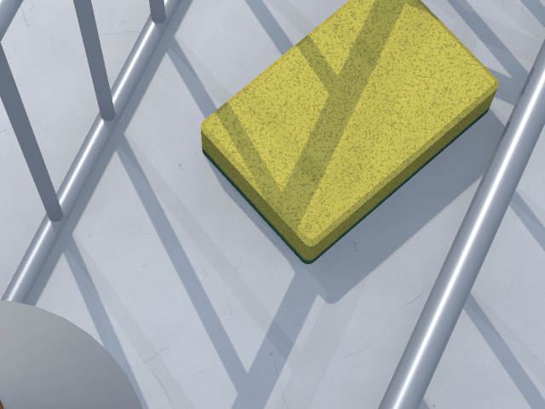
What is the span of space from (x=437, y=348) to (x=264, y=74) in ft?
0.766

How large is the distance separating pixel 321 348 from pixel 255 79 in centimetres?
11.0

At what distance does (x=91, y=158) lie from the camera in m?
0.696

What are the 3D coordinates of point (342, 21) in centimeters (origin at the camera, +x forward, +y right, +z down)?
(69.0, 2.8, -7.3)

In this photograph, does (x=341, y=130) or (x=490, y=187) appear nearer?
(x=490, y=187)

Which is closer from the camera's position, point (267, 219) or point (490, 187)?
point (490, 187)

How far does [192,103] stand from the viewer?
0.714m

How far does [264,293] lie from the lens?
0.692 meters

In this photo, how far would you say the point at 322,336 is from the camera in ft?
2.257

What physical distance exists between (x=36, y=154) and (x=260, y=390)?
5.60 inches

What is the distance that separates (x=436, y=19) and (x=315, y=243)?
0.105 meters

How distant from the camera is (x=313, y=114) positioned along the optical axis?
67.9 cm

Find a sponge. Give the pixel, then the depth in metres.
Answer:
[347,119], 0.679 metres

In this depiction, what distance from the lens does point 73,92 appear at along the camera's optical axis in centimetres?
71.4

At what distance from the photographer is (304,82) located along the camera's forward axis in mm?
683

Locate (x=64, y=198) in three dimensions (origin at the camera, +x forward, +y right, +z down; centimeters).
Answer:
(69.1, -8.4, -0.3)

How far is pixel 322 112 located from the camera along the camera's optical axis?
2.230ft
